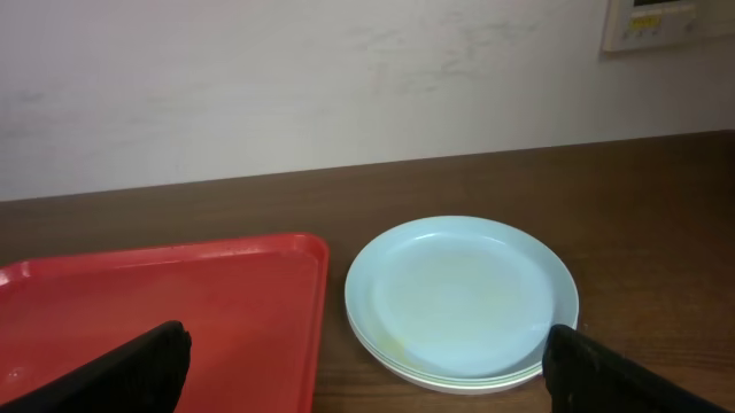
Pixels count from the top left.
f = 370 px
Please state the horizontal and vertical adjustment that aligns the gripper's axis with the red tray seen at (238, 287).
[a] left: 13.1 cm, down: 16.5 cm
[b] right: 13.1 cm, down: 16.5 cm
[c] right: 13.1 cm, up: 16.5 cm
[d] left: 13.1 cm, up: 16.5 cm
[a]
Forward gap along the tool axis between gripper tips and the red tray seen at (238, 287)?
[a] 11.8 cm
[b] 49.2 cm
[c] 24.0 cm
[c]
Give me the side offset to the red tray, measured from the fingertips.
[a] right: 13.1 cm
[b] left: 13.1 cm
[b]
